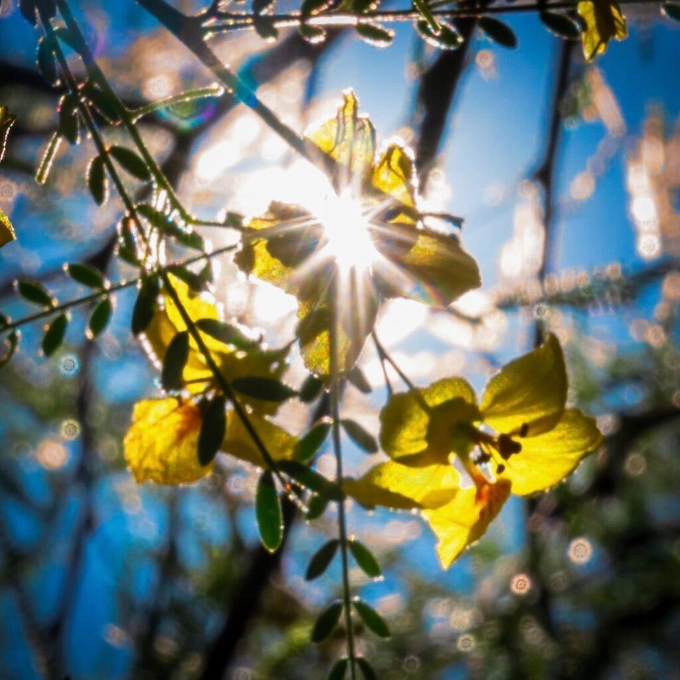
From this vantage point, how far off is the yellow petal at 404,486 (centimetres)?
Roughly 9.3 cm from the viewpoint.
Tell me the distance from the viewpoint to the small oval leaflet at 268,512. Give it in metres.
It's 0.087 m away.
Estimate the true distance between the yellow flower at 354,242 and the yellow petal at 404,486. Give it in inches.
About 0.9 in, straight-line.
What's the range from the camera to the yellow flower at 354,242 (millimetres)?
The camera is 84 mm from the yellow flower at 354,242.
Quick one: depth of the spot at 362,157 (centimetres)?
I'd say 8.5 cm.
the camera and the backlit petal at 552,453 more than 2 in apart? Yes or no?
Yes.
